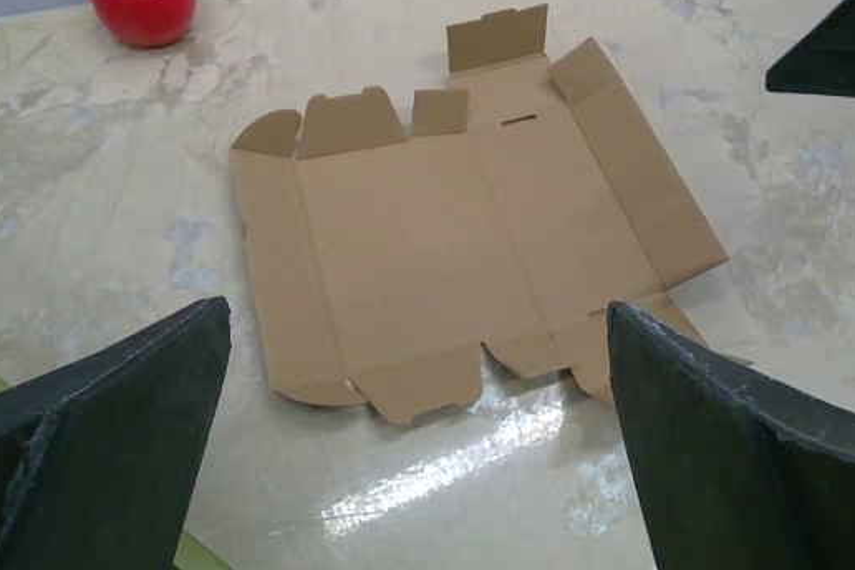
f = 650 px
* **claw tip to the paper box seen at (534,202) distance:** 35.9 cm
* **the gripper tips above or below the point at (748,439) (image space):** above
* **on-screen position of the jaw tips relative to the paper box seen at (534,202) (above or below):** below
